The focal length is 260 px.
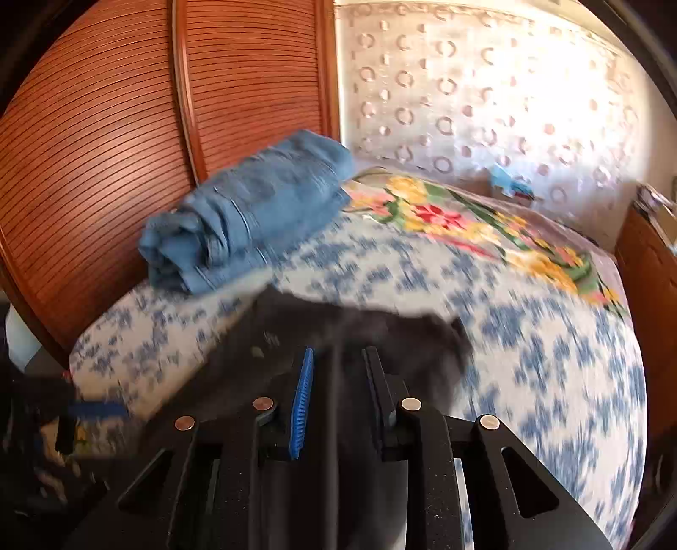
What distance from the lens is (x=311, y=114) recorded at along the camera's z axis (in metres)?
1.007

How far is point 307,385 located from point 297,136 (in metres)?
0.385

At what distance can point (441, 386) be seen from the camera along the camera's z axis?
17.1 cm

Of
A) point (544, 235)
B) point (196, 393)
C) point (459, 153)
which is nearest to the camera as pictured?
point (196, 393)

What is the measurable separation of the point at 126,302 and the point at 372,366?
13.77 inches

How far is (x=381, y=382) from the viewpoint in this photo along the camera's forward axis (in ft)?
0.289

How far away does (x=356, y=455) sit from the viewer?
14.0 cm

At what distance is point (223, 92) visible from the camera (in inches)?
24.77

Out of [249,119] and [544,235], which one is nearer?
[249,119]

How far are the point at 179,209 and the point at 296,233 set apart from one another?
144 mm

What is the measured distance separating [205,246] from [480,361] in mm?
281

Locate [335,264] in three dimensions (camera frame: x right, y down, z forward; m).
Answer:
(0.000, -0.028, 0.308)

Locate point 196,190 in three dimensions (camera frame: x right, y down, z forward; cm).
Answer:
(-17.6, -12.4, 28.2)

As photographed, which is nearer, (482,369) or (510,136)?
(482,369)

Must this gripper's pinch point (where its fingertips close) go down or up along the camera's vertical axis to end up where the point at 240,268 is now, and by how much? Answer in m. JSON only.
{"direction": "up", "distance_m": 0.059}

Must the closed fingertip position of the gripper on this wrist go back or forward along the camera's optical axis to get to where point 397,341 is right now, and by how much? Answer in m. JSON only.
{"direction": "forward", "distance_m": 0.081}

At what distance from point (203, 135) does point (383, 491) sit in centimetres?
92.4

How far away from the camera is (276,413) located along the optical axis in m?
0.074

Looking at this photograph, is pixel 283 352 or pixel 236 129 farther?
pixel 236 129

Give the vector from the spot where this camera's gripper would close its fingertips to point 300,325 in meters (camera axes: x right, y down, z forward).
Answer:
(-0.033, -0.004, 0.103)

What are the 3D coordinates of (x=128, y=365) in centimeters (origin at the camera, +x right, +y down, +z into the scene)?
(-21.7, 8.0, 20.3)

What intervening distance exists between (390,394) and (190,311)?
0.252 m

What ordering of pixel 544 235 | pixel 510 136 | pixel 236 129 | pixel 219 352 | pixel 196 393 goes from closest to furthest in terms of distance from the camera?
pixel 196 393
pixel 219 352
pixel 236 129
pixel 544 235
pixel 510 136

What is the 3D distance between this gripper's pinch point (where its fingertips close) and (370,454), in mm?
70

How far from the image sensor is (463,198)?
3.588ft

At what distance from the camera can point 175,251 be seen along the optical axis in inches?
9.18

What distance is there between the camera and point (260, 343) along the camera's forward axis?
220 mm
